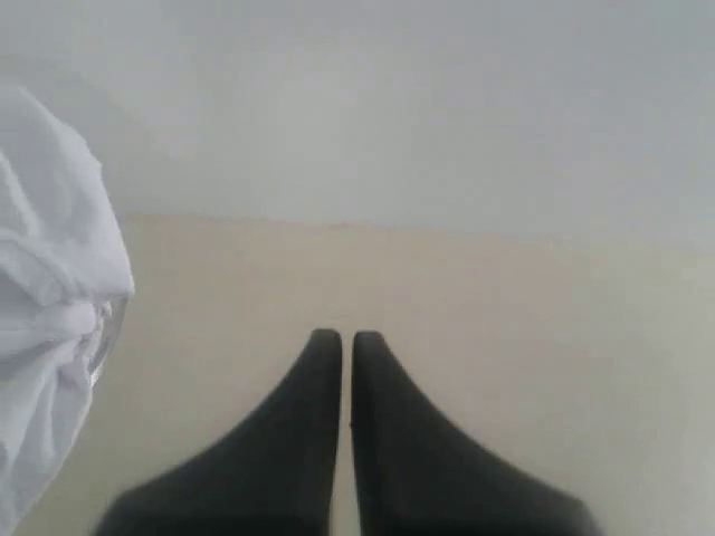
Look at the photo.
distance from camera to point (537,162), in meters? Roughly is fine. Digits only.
0.73
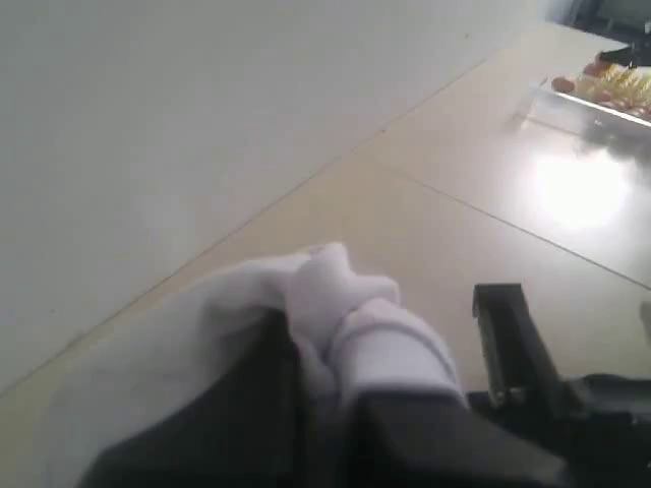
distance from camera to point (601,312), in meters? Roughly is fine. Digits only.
0.69
